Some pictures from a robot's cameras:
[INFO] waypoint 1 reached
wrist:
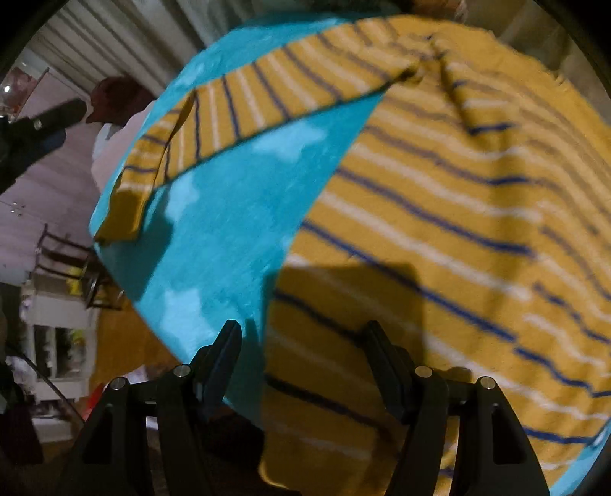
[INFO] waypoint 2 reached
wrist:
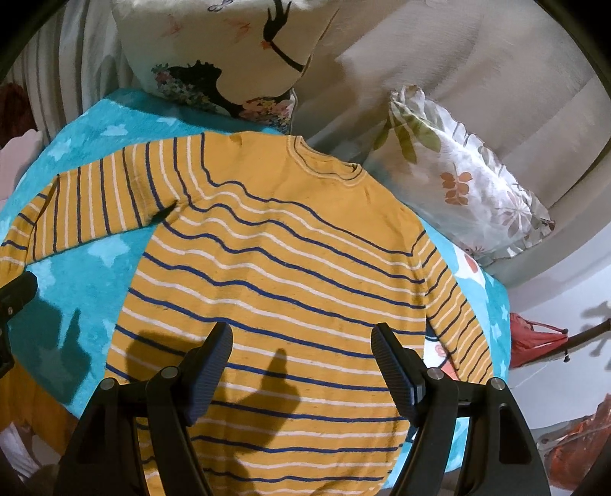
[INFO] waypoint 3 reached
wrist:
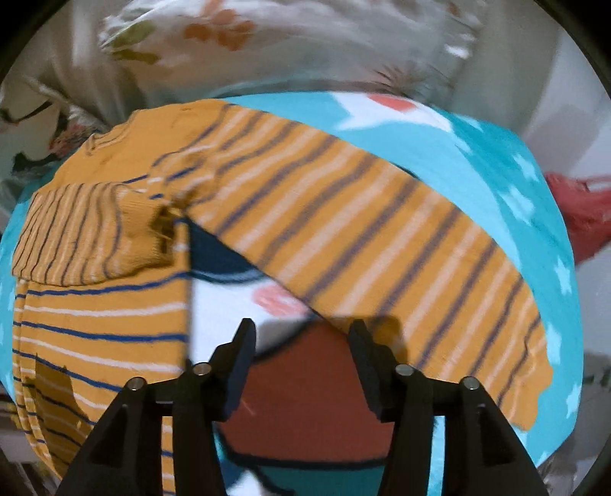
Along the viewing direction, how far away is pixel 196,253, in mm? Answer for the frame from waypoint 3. 164 millimetres
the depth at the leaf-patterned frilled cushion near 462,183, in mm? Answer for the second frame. 327 millimetres
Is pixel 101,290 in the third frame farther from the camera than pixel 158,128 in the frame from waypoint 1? no
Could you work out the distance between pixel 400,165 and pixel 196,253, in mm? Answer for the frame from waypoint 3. 188 millimetres
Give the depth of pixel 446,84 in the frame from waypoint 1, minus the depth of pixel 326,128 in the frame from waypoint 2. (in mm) -279 millimetres
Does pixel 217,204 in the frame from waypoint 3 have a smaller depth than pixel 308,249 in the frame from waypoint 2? yes
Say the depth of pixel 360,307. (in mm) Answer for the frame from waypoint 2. 288 millimetres
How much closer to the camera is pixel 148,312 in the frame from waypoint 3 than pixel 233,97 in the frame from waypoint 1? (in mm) 53 millimetres
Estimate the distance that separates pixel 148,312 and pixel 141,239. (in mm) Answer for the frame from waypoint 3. 55 millimetres
